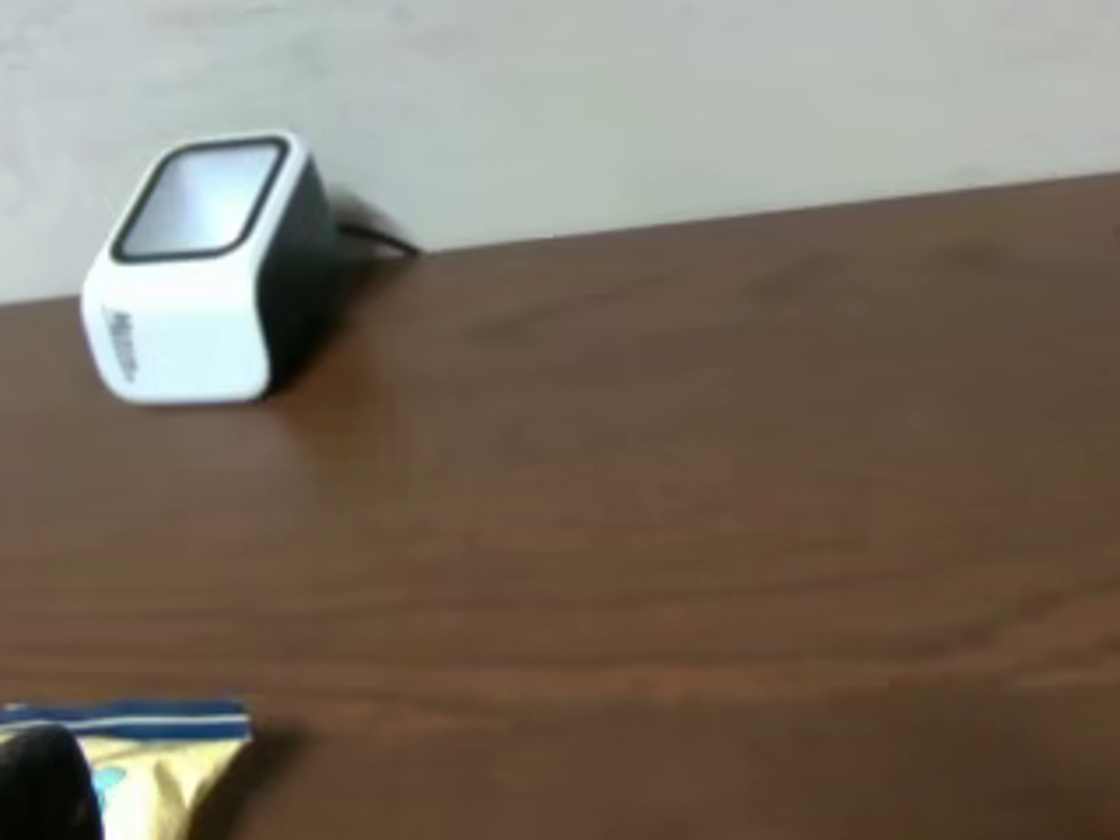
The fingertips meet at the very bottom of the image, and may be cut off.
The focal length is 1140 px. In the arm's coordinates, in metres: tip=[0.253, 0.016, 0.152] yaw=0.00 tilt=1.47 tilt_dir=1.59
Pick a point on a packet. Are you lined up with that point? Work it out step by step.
Packet: at (162, 747)
Where the gripper would land if it went straight down: below the picture
Error right in the picture ≈ -0.156 m
Error up in the picture ≈ 0.151 m
Picture right, in the arm's axes = (cos(yaw), sin(yaw)) = (cos(0.00), sin(0.00)) = (1.000, 0.000)
Picture up, in the arm's axes = (-sin(yaw), cos(yaw)) = (0.000, 1.000)
Move = error right · picture right + error up · picture up = -0.156 · (1.000, 0.000) + 0.151 · (0.000, 1.000) = (-0.156, 0.151) m
Target = tip + move = (0.253, 0.016) + (-0.156, 0.151) = (0.097, 0.167) m
Distance to move = √((-0.156)² + 0.151²) = 0.217 m
Lined up (within 0.02 m)? 0.217 ≥ 0.02, so no
